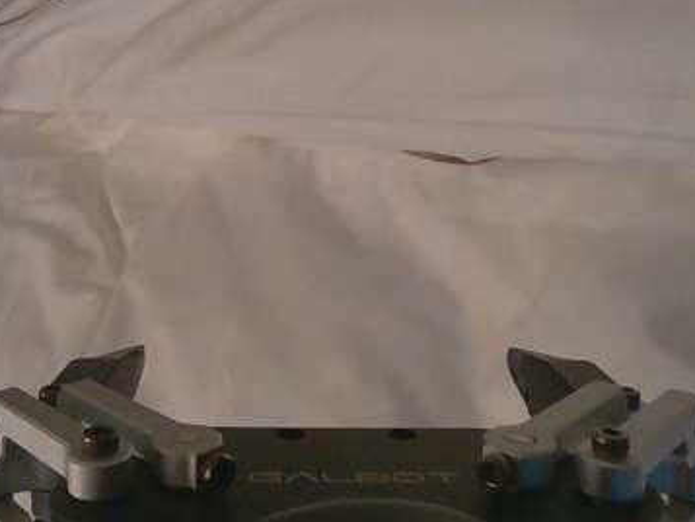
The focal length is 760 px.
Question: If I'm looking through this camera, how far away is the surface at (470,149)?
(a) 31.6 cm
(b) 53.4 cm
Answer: (a) 31.6 cm

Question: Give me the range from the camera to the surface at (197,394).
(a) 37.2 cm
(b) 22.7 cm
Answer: (a) 37.2 cm

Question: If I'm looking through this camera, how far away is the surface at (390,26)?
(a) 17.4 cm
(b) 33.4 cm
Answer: (b) 33.4 cm

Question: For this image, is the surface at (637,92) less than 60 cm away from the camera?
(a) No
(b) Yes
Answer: (b) Yes

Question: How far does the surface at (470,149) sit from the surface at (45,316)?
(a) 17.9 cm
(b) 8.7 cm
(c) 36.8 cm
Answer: (c) 36.8 cm

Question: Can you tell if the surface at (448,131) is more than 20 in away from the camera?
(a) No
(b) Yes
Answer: (a) No

